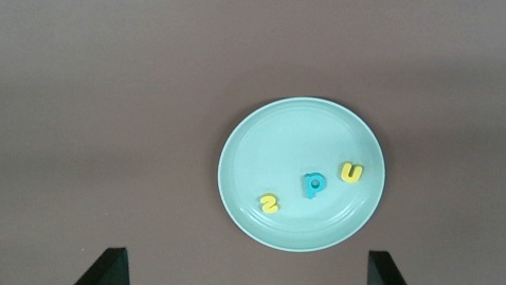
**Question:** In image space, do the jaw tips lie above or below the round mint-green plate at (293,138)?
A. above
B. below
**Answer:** B

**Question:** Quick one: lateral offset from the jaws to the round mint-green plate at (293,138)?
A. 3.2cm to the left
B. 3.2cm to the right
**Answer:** B

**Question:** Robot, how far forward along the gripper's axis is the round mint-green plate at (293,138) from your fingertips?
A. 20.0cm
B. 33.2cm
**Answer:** B

